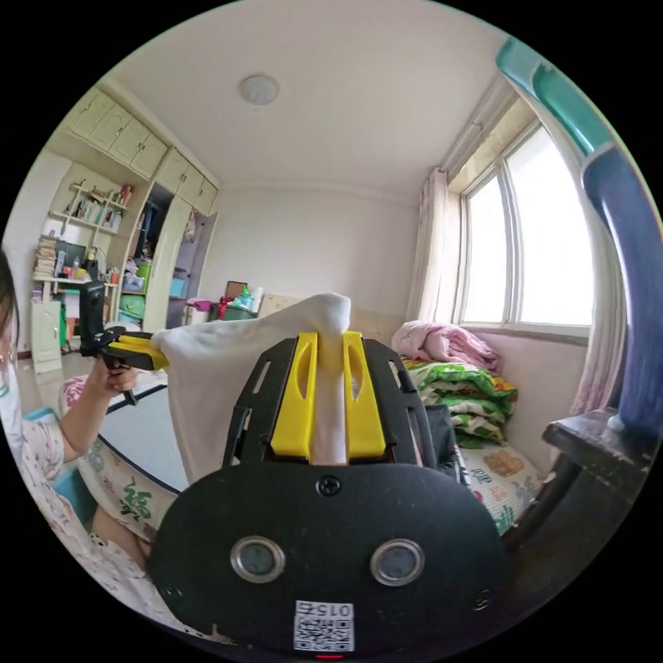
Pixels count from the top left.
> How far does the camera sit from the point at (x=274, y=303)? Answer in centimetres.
503 centimetres
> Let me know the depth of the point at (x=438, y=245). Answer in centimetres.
327 centimetres
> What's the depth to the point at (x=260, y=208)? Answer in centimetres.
488 centimetres
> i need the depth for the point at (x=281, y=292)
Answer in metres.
5.02 metres
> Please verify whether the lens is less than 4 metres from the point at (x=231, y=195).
Nope
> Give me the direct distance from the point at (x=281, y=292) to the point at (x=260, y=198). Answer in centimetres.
315 centimetres
